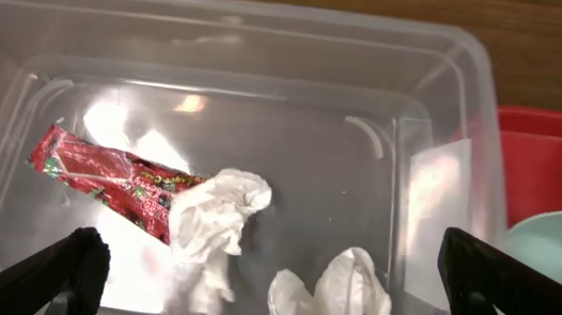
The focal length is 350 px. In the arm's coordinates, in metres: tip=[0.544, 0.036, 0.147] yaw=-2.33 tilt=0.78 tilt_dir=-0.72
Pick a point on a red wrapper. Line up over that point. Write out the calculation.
Red wrapper: pixel (103, 178)
Spot straight below the gripper: (280, 243)
Error right in the image ≈ -0.121 m
Error up in the image ≈ 0.039 m
Image right, in the arm's axes = (cos(yaw), sin(yaw)) = (cos(-2.33), sin(-2.33)) = (-0.688, -0.725)
Image up, in the arm's axes = (-sin(yaw), cos(yaw)) = (0.725, -0.688)
Move = error right · image right + error up · image up = -0.121 · (-0.688, -0.725) + 0.039 · (0.725, -0.688) = (0.112, 0.061) m
Goal = tip + move = (0.544, 0.036) + (0.112, 0.061) = (0.656, 0.097) m
Length of the move = √(0.112² + 0.061²) = 0.128 m
Lined up already (within 0.02 m)? 0.128 ≥ 0.02, so no
